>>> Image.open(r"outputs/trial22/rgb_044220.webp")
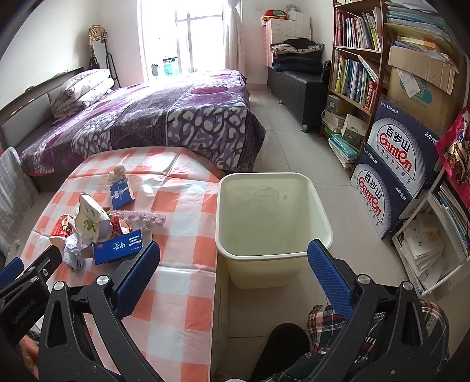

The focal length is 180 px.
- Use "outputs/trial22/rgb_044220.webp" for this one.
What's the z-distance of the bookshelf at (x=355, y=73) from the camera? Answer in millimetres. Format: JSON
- {"estimate_mm": 655}
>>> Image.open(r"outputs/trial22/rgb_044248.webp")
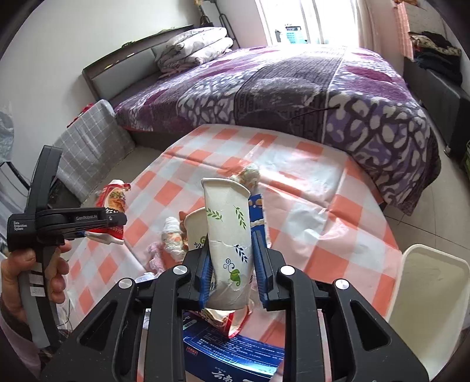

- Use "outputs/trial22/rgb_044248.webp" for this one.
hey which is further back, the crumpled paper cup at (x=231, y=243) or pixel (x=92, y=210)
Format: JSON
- {"estimate": "pixel (x=92, y=210)"}
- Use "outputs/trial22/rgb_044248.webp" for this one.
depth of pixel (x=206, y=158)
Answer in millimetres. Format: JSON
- {"estimate_mm": 406}
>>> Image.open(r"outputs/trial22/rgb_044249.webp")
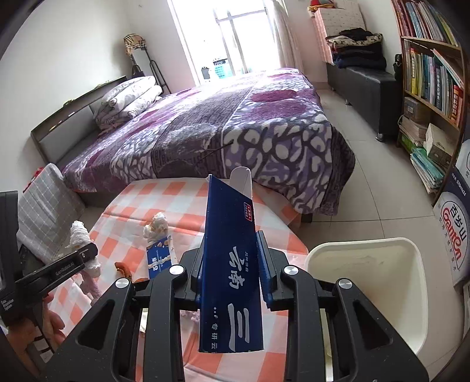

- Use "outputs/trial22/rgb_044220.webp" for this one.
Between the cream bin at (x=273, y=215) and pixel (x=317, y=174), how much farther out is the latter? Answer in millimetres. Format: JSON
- {"estimate_mm": 329}
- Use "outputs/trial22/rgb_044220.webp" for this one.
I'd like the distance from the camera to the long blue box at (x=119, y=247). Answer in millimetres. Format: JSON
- {"estimate_mm": 242}
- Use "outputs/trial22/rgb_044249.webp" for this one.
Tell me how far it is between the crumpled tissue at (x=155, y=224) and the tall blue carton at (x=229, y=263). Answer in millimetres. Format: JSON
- {"estimate_mm": 290}
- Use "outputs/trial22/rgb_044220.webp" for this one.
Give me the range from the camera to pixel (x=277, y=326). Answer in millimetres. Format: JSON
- {"estimate_mm": 387}
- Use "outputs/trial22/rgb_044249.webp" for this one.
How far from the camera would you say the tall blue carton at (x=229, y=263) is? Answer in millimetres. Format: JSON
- {"estimate_mm": 89}
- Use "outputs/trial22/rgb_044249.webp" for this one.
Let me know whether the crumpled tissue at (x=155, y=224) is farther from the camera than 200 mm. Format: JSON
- {"estimate": true}
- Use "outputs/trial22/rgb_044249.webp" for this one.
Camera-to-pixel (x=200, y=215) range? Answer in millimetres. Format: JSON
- {"estimate_mm": 375}
